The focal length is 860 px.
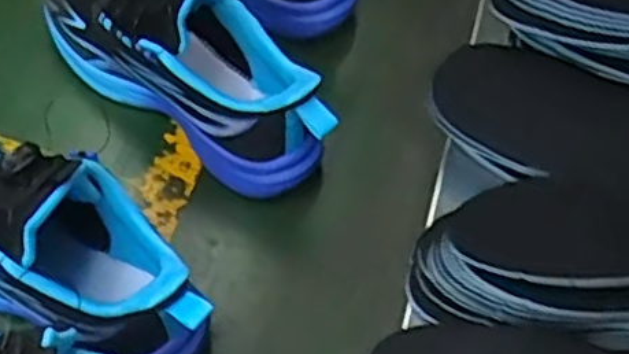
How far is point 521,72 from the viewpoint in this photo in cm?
60.9

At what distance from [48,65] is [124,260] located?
0.600 feet

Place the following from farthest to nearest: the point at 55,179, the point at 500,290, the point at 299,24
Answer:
the point at 299,24 > the point at 500,290 > the point at 55,179

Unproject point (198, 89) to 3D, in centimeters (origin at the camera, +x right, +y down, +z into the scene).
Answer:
(-7.3, -5.4, 53.1)

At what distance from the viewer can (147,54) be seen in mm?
530

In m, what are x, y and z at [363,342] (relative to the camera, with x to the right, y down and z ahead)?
(0.029, 0.102, 0.546)

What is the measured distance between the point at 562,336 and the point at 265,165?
0.204 meters

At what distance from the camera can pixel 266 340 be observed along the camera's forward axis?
54.9cm

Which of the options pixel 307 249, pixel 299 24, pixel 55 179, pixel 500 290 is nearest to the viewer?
pixel 55 179

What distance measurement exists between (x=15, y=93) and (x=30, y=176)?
0.194 meters

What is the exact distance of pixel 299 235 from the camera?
0.586 meters

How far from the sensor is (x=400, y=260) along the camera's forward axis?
0.566 metres

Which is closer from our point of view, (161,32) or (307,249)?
(161,32)

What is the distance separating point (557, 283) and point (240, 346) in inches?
7.70

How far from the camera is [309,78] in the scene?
1.691ft

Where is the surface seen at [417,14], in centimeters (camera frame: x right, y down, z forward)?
(7.8, -12.5, 66.8)

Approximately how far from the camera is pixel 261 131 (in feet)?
1.824

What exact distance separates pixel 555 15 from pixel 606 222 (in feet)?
0.433

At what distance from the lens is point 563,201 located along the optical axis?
531 millimetres

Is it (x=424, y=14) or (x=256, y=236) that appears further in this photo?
(x=424, y=14)

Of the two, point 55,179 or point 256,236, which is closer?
point 55,179

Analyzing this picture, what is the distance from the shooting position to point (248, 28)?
557 millimetres

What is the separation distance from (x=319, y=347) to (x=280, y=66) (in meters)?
0.181
